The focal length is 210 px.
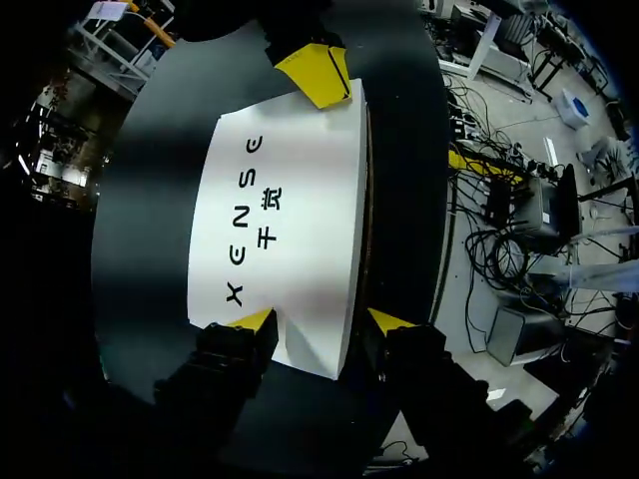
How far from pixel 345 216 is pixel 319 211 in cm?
1.4

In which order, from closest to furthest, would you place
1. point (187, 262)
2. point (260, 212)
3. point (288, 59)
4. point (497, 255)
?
point (288, 59)
point (260, 212)
point (187, 262)
point (497, 255)

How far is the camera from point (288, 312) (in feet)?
0.355

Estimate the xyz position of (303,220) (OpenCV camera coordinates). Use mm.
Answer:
(-9, -8, 109)

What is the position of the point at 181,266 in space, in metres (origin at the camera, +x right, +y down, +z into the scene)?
(-0.161, 0.037, 0.203)

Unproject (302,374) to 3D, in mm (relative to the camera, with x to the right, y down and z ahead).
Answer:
(-18, 132, 166)

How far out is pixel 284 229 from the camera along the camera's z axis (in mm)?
113

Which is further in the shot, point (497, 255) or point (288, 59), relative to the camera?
point (497, 255)

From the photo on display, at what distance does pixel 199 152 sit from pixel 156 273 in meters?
0.168

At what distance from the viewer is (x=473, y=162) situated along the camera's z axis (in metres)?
0.802

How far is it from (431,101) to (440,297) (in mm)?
800

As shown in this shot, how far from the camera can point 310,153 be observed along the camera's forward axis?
112 mm

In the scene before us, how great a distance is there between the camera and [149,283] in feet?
0.706

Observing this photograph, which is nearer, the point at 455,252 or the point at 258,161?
the point at 258,161

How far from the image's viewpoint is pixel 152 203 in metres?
0.226

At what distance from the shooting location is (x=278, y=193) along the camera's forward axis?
0.117 metres

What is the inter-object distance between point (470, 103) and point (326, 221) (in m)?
1.417

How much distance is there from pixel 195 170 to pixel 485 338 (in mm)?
1154

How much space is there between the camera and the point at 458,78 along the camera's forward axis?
2.871 ft

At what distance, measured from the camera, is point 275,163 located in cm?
12.1

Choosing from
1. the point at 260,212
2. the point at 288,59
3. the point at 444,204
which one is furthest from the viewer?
the point at 444,204

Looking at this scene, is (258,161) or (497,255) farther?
(497,255)

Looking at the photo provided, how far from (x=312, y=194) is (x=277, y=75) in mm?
208
